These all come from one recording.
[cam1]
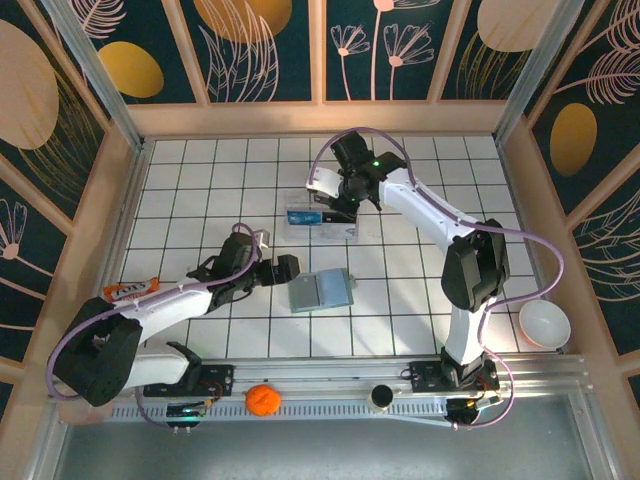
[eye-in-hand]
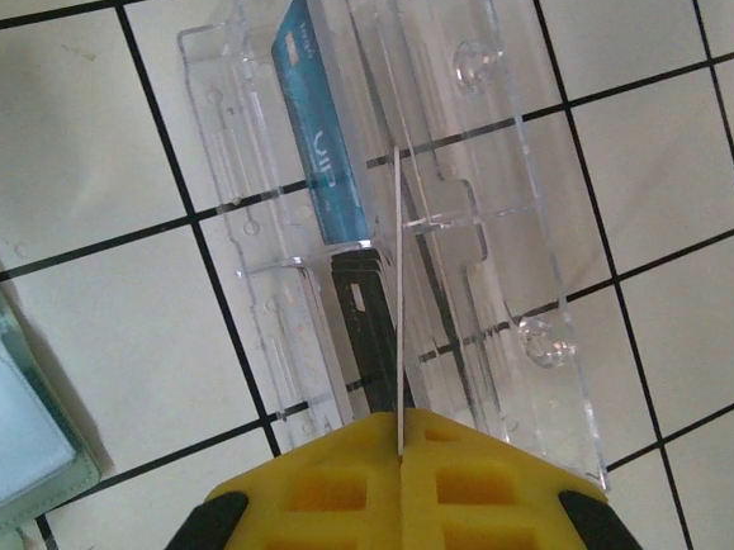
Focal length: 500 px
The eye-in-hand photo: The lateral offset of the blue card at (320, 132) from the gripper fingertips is 2.6 centimeters to the left.
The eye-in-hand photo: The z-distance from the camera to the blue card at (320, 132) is 18.1 centimeters.
